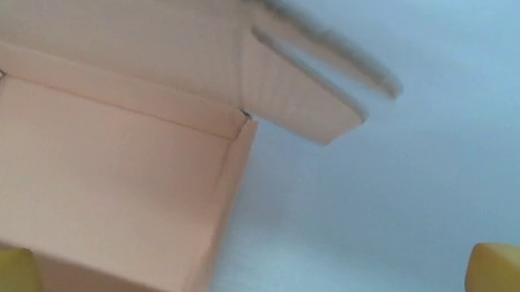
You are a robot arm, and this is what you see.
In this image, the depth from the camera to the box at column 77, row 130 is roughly 9.0 inches.
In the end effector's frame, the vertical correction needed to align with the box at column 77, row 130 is 1.6 inches down.
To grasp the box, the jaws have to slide left.
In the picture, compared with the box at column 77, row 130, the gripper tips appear lower.
